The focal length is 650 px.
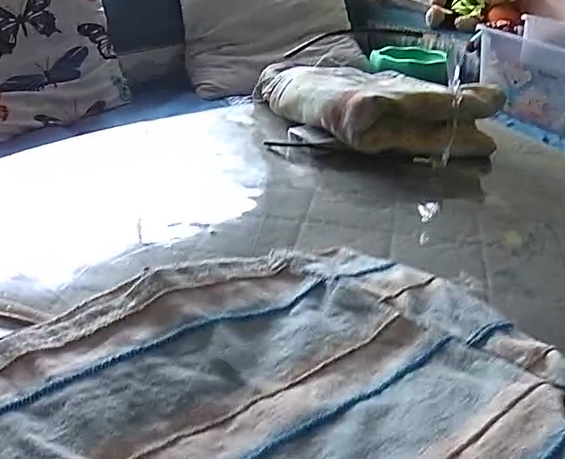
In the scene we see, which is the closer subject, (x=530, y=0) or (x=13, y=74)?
(x=13, y=74)

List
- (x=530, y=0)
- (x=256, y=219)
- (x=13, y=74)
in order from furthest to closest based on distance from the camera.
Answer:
(x=530, y=0) > (x=13, y=74) > (x=256, y=219)

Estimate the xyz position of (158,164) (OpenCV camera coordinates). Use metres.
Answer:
(-0.096, -0.052, 0.498)

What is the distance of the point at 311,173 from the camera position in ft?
1.59

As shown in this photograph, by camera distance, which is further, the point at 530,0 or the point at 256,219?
the point at 530,0

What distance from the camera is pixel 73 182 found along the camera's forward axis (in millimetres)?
469

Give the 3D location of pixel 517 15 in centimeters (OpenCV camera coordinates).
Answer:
(73.5, -74.5, 198.9)

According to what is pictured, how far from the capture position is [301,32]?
2136mm

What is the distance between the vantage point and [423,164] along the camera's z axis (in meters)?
0.51

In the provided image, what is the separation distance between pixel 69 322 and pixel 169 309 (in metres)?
0.04

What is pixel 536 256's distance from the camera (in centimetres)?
38.0

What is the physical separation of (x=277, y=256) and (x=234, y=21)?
1.91 m

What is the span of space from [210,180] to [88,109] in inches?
57.82

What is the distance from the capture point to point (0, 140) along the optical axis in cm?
162.0

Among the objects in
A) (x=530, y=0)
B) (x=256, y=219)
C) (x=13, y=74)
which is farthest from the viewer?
(x=530, y=0)

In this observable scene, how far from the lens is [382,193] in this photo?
452mm

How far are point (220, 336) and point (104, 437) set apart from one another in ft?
0.21

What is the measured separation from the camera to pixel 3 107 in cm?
166.8

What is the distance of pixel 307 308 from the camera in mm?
262

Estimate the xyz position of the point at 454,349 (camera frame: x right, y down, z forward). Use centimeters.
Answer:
(6.5, 4.4, 23.6)

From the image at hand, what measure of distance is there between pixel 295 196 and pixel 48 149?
0.789 ft

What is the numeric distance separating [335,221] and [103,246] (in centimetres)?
14.5

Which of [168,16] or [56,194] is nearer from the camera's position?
[56,194]
